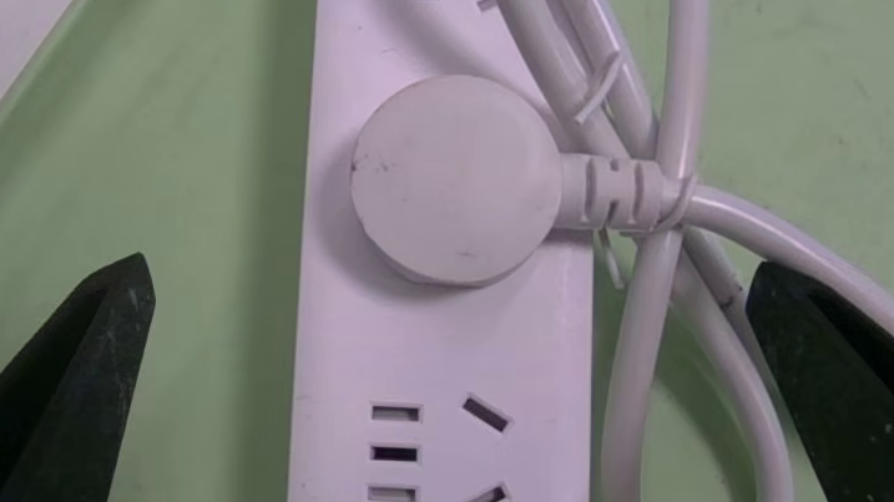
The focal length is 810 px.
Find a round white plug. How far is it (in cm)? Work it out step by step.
Position in the image: (459, 157)
Edges: (350, 180), (561, 180)
Size in the image = 561 - 350 = 211 px
True size ~ 3.1 cm
Distance = focal length * true size / size in the image = 810 * 3.1 / 211 = 11.9 cm
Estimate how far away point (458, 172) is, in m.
0.12
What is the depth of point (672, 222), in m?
0.12
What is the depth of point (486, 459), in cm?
12.7
